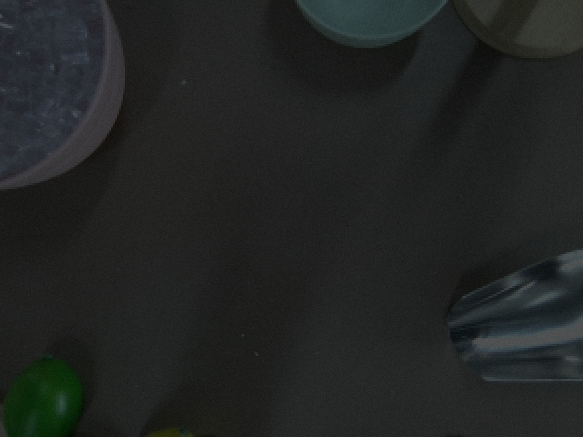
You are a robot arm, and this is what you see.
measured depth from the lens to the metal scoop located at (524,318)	33 cm
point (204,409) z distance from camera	36 cm
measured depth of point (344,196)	36 cm
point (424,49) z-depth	37 cm
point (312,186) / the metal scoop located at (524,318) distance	20 cm
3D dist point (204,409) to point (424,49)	36 cm
